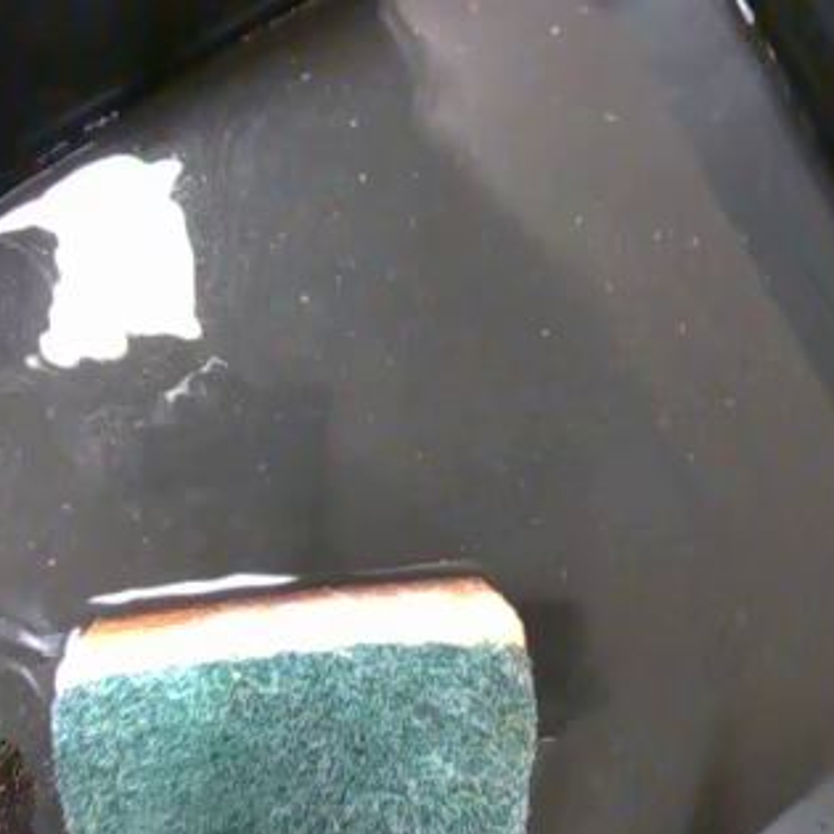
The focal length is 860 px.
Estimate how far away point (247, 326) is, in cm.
12.3
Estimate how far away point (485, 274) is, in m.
0.13
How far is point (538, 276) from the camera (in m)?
0.13
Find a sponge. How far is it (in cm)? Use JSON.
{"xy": [295, 726], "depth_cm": 9.7}
